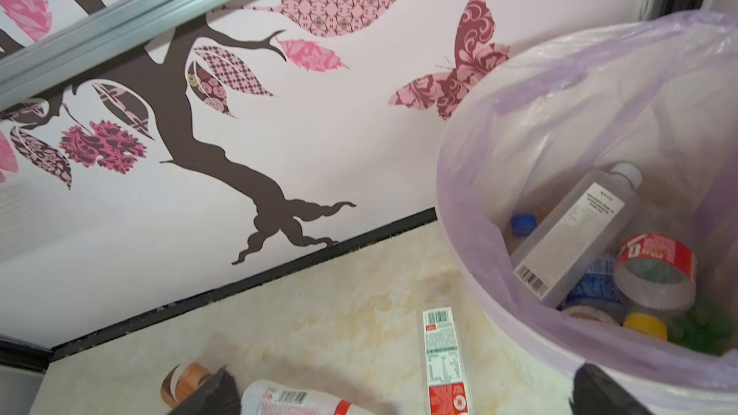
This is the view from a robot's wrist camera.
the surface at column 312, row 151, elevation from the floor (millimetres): 174
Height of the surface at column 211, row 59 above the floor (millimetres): 339
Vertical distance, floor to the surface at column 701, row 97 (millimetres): 246
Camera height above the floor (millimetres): 491
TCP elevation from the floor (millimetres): 391
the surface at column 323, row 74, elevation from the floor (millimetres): 272
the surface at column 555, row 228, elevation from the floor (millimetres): 175
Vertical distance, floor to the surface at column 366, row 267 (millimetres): 0
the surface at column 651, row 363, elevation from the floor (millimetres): 297
